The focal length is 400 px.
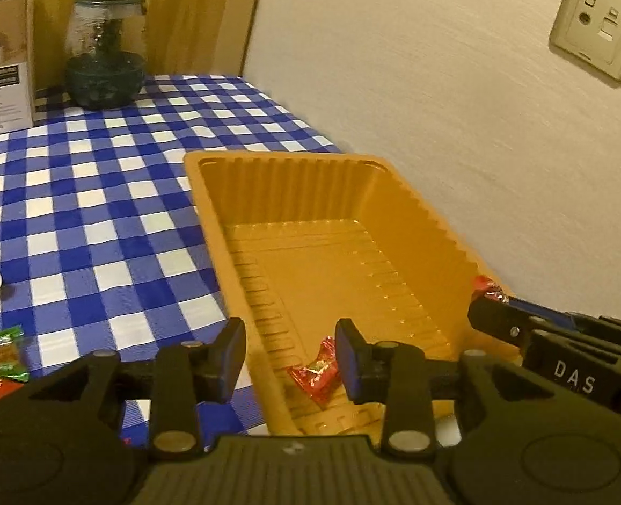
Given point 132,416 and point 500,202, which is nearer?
point 132,416

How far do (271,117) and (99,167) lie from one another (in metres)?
0.29

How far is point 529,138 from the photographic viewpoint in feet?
1.13

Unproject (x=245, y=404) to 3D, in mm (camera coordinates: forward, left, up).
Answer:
(237, 40, -96)

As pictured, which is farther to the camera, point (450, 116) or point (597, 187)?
point (450, 116)

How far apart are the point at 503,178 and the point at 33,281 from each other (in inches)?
17.51

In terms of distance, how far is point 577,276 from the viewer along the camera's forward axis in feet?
1.09

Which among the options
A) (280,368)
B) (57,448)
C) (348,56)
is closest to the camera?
(57,448)

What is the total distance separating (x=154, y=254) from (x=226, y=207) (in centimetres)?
8.0

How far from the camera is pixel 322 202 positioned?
39.8 centimetres

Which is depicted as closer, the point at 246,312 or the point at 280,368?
the point at 246,312

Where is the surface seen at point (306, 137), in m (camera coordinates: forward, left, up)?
(0.556, 0.006, 0.164)

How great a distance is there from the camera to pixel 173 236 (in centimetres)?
33.9

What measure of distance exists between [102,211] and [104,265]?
0.07 meters

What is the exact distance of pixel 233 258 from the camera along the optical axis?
0.33m

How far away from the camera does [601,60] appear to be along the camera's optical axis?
0.838 ft

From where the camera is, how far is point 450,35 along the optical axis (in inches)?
14.85

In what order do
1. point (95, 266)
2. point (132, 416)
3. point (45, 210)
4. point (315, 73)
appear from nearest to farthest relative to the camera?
1. point (132, 416)
2. point (95, 266)
3. point (45, 210)
4. point (315, 73)

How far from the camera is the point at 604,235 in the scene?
0.30 meters

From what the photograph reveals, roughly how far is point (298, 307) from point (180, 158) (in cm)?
23.9

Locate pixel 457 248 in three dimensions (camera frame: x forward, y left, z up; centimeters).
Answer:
(32.3, -12.4, 0.2)

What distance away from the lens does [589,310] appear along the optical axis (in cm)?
32.6

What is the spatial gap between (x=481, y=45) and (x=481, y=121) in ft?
0.27
